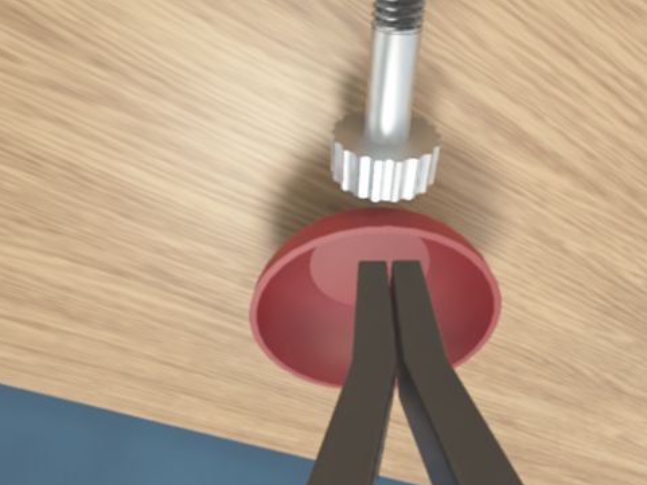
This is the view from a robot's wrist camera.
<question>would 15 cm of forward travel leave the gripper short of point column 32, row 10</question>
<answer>No</answer>
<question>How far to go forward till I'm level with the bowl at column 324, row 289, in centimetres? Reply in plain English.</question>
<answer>Projected onto the approach axis, the distance from the fingertips to the bowl comes to 8.5 cm.</answer>
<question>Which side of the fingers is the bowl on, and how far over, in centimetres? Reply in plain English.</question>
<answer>The sideways correction needed to align the end effector with the bowl is 2.0 cm to the left.</answer>
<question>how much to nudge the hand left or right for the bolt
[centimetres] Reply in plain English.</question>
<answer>With respect to the gripper tips, the lateral displacement of the bolt is 0.5 cm to the right.</answer>
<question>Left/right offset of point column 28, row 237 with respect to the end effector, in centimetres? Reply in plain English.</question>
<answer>I need to move sideways to line up with point column 28, row 237, and the move is 15.4 cm to the left.</answer>
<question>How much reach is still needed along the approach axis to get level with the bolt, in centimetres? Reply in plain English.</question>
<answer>The remaining forward travel before the fingers are even with the bolt is 6.2 cm.</answer>
